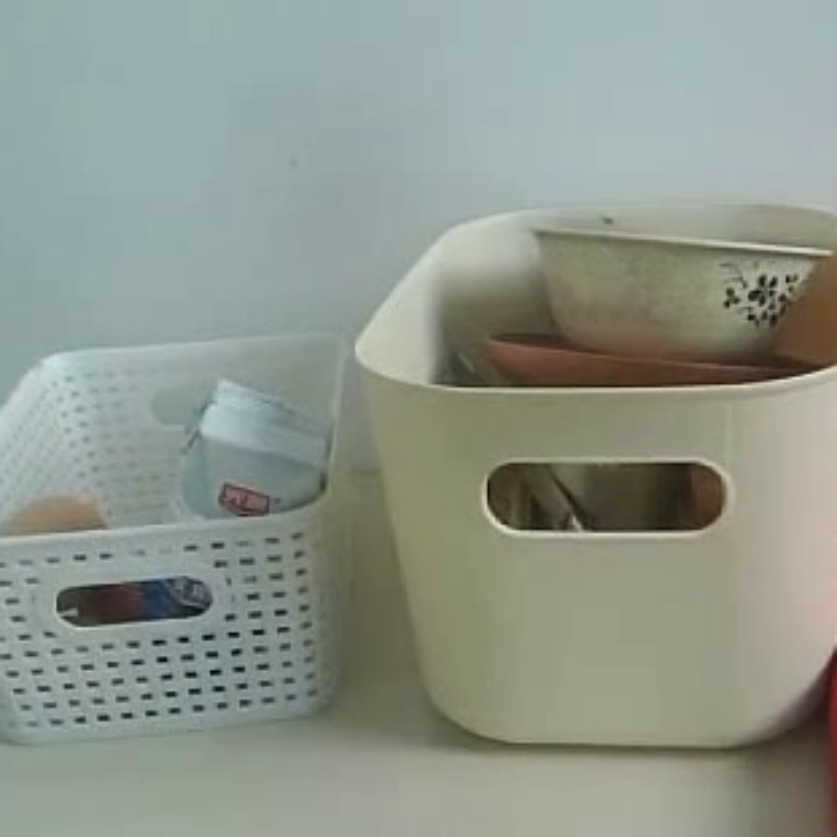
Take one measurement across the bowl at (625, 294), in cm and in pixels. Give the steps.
True span ~ 9.9 cm
Opposite edges: (547, 286), (789, 308)
Span in pixels = sqrt((789 - 547)**2 + (308 - 286)**2) = 243 px
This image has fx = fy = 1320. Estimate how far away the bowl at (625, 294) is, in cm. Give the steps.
Depth = focal length * true span / span in pixels = 1320 * 9.9 / 243 = 53.8 cm
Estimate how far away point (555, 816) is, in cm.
45.5
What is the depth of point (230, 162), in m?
0.655
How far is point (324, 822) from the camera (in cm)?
46.3
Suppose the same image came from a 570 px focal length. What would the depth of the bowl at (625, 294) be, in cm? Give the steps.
Depth = focal length * true span / span in pixels = 570 * 9.9 / 243 = 23.2 cm
